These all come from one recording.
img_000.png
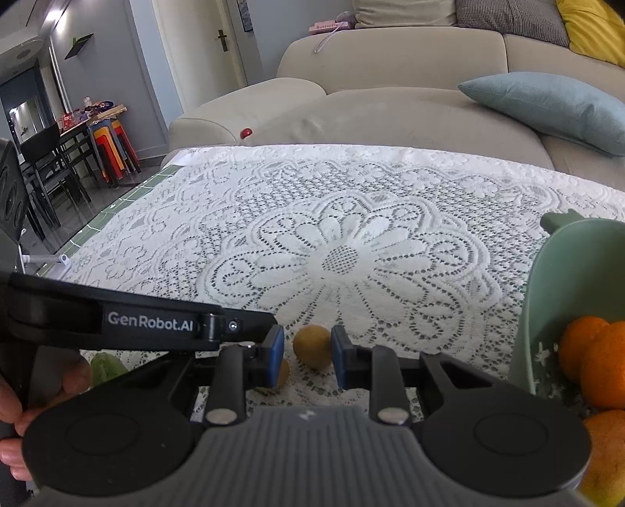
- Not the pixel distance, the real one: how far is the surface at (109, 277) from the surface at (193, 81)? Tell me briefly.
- Around 251.9 cm, point to point.
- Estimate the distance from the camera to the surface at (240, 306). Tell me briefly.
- 22.9 cm or so.
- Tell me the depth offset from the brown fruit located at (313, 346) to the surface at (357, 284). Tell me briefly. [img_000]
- 6.2 cm more distance.
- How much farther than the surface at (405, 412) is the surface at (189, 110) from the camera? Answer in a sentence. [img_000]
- My estimate is 207.7 cm.
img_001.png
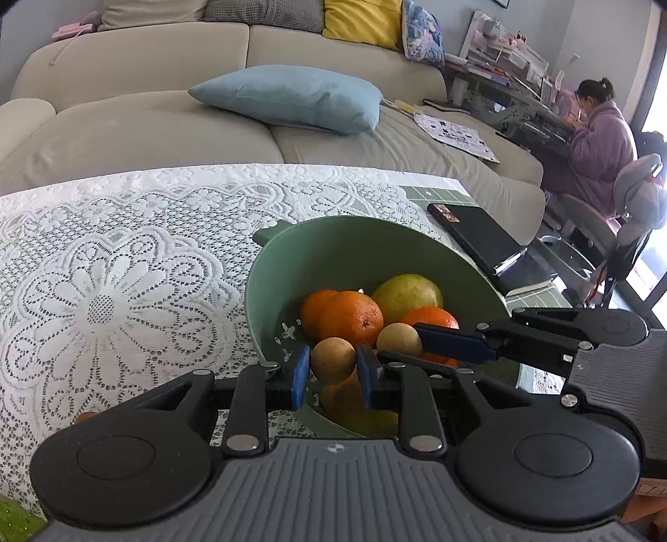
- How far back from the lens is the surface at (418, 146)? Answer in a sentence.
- Its depth is about 76.3 cm.
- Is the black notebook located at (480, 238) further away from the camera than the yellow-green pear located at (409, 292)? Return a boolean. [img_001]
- true
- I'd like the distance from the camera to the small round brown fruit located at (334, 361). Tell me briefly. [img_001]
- Looks like 14.3 cm.
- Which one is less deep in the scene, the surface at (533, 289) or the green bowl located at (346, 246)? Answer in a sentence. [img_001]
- That's the green bowl located at (346, 246).
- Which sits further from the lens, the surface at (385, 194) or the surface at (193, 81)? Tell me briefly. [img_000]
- the surface at (193, 81)
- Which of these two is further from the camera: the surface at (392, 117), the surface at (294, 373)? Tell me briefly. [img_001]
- The surface at (392, 117), by depth.
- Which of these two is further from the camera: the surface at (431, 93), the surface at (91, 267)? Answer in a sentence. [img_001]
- The surface at (431, 93) is the more distant one.
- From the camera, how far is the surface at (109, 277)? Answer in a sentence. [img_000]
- It's roughly 30.6 cm from the lens.
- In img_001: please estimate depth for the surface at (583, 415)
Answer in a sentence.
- I'd say 8.0 cm.
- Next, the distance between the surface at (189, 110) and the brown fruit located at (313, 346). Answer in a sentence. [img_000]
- It comes to 261.2 cm.
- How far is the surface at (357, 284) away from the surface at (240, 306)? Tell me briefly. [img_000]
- About 9.4 cm apart.
